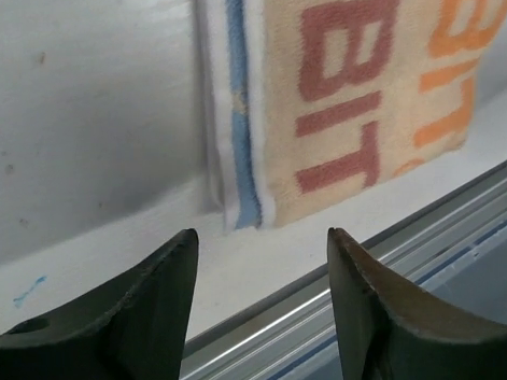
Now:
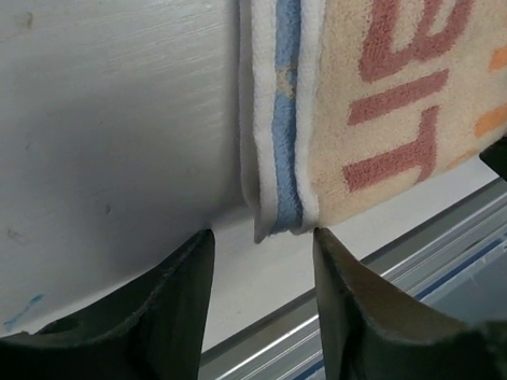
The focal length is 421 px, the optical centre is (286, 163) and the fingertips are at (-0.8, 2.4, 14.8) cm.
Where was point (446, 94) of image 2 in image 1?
[382, 111]
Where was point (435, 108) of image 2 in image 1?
[374, 123]
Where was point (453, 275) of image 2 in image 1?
[423, 280]
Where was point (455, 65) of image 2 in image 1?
[387, 87]
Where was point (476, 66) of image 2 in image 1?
[406, 88]
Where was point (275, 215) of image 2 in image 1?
[238, 212]
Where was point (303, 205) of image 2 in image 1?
[261, 203]
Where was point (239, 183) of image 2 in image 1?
[208, 184]
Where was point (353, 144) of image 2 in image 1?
[302, 153]
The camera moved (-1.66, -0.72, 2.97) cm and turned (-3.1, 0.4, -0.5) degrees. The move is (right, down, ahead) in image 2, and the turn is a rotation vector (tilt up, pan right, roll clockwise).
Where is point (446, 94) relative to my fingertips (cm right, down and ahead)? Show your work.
Same point in image 1: (382, 111)
Lens distortion: small
With the camera's turn undone = (382, 111) rotated by (3.1, -0.4, 0.5) degrees = (380, 89)
Shift in x = 380 - 446 = -66 px
Pixels from centre = 380 - 286 = 94 px
Depth = (focal length * move right - pixels from centre * move ahead) / shift = (421 * (-1.66) - 94 * 2.97) / (-66) = (-698.86 - 279.18) / (-66) = -978.04 / (-66) = 14.8 cm
Right of the camera = (x - centre x) * depth / focal length = (446 - 286) * 14.8 / 421 = 5.6 cm
Down from the camera = (y - centre y) * depth / focal length = (94 - 163) * 14.8 / 421 = -2.4 cm
From the fingertips = (right, down, depth) - fingertips = (5.6, -2.4, 14.8) - (-0.8, 2.4, 14.8) = (6.4, -4.8, 0.0) cm
Between the fingers? no
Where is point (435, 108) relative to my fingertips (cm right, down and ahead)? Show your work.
Same point in image 1: (374, 123)
Lens distortion: small
With the camera's turn undone = (374, 123) rotated by (3.1, -0.4, 0.5) degrees = (372, 101)
Shift in x = 372 - 435 = -63 px
Pixels from centre = 372 - 286 = 86 px
Depth = (focal length * move right - pixels from centre * move ahead) / shift = (421 * (-1.66) - 86 * 2.97) / (-63) = (-698.86 - 255.42) / (-63) = -954.28 / (-63) = 15.1 cm
Right of the camera = (x - centre x) * depth / focal length = (435 - 286) * 15.1 / 421 = 5.3 cm
Down from the camera = (y - centre y) * depth / focal length = (108 - 163) * 15.1 / 421 = -2.0 cm
From the fingertips = (right, down, depth) - fingertips = (5.3, -2.0, 15.1) - (-0.8, 2.4, 14.8) = (6.1, -4.4, 0.3) cm
Between the fingers? no
